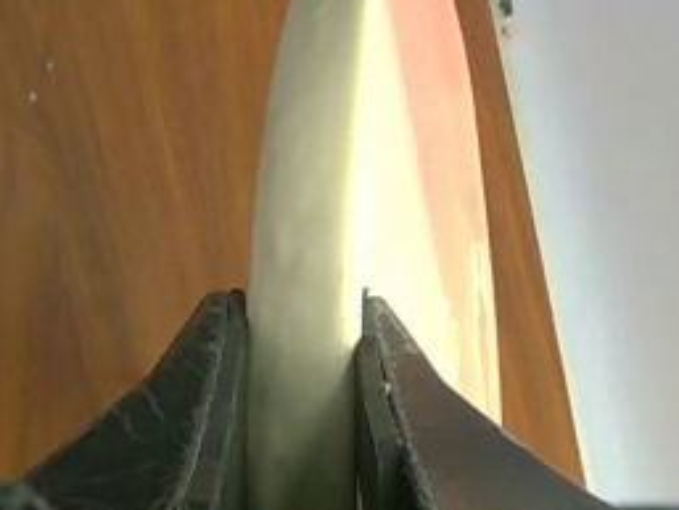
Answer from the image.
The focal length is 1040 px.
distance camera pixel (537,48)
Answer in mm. I'd say 670mm.
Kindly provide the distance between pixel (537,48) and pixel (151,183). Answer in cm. Close to 32.2cm.
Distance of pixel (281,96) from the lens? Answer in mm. I'd say 141mm.
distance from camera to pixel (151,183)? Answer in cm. I'd say 44.8cm.
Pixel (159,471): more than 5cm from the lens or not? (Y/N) Y.
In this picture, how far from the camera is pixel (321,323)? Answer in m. Around 0.125m.
